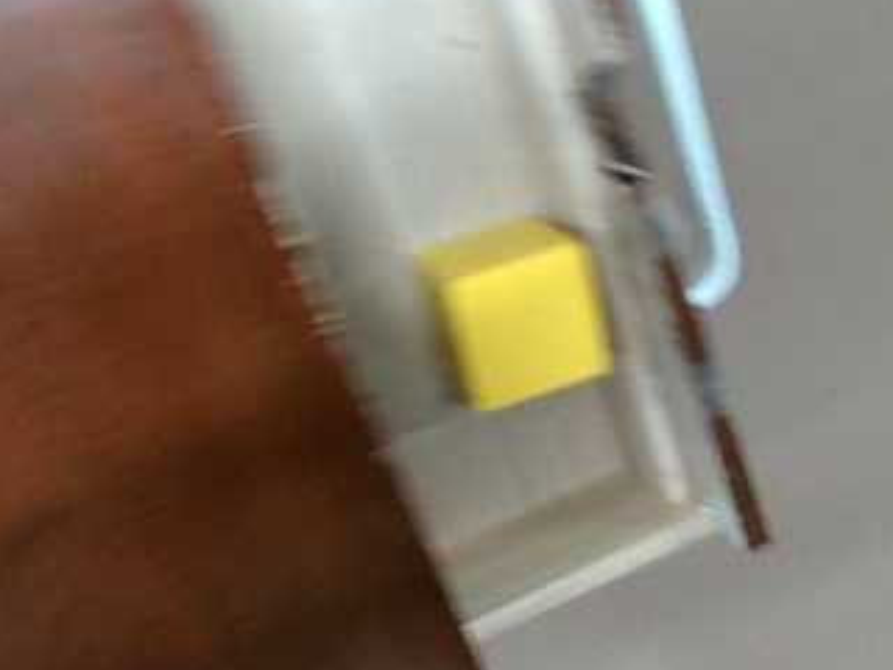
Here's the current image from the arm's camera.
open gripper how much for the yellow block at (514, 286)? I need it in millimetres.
55 mm.
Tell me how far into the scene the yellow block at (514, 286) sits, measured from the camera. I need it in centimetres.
36.6 cm.
